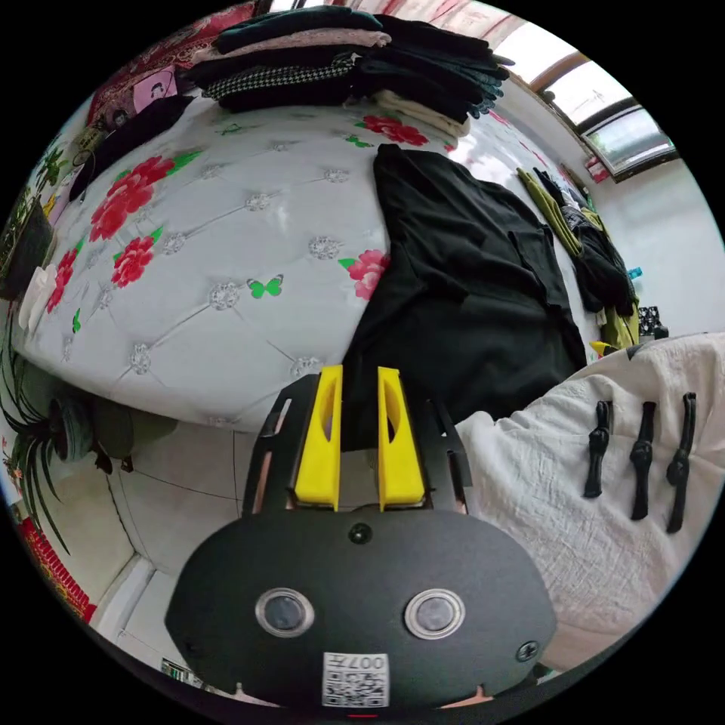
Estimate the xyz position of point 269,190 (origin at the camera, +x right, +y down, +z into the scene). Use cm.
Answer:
(-15.8, -29.1, 25.5)

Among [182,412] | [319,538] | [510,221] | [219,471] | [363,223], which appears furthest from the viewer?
[219,471]

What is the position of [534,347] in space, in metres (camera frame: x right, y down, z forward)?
(0.354, -0.044, 0.359)

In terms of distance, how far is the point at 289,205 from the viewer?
26.3 centimetres

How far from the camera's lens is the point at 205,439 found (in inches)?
42.52

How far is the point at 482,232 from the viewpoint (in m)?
0.345

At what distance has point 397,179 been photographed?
0.300 m

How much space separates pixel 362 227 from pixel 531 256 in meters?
0.422

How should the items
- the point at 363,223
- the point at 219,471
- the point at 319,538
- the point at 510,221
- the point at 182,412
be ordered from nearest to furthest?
1. the point at 319,538
2. the point at 182,412
3. the point at 363,223
4. the point at 510,221
5. the point at 219,471

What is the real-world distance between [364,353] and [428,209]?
0.961 ft

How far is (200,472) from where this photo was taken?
101.7 cm

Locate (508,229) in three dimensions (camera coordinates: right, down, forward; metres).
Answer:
(0.346, -0.332, 0.376)

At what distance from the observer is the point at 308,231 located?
269 millimetres

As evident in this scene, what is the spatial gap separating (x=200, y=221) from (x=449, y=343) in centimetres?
43.8

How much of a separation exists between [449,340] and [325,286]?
0.195 meters

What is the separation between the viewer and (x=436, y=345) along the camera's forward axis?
11.70 inches

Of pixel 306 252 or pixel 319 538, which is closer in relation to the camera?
pixel 319 538

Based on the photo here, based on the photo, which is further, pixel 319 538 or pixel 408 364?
pixel 408 364

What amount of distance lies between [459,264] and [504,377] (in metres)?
0.210

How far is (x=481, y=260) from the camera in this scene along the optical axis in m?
0.327

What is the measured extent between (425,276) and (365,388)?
16.7cm

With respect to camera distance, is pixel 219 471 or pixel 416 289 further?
pixel 219 471

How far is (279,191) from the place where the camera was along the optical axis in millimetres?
259
